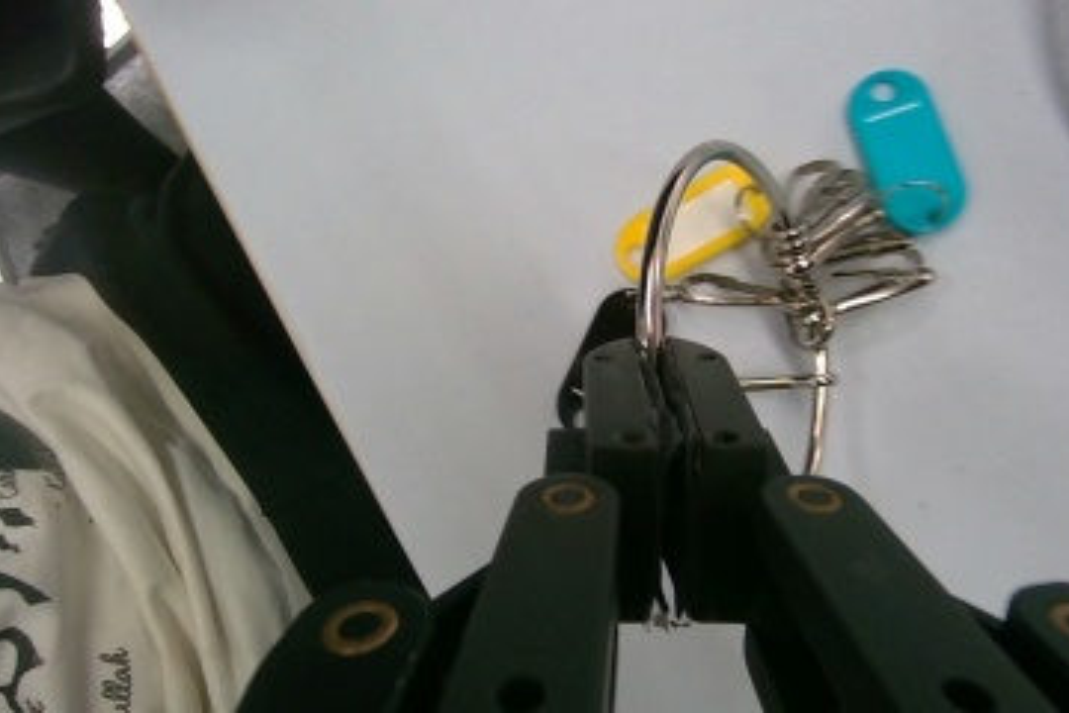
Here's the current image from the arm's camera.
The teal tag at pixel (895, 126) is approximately 2.2 cm in width.
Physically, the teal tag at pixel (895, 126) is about 4.8 cm in length.
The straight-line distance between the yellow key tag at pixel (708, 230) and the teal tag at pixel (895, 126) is 5.8 cm.
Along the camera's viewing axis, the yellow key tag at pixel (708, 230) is 19.2 cm out.
